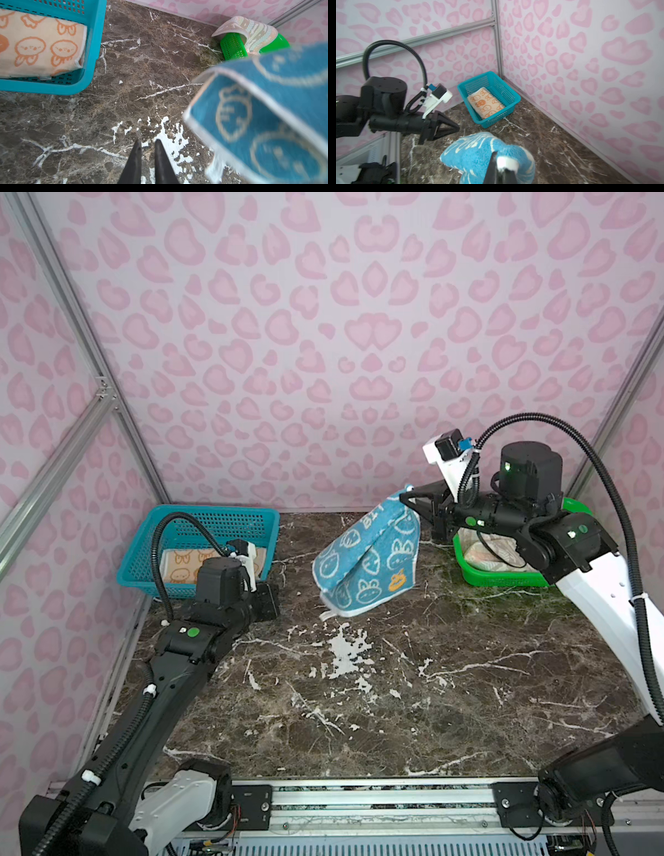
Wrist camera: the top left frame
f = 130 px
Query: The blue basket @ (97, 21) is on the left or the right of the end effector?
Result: The lateral correction needed for the blue basket @ (97, 21) is to the left.
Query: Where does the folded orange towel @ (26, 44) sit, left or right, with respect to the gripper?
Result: The side of the gripper that the folded orange towel @ (26, 44) is on is the left.
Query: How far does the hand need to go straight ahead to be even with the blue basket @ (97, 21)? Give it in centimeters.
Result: Along the tool axis, the blue basket @ (97, 21) sits beyond the tool tip by 19.7 cm.
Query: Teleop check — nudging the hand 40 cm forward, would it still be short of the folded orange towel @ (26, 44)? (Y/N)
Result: N
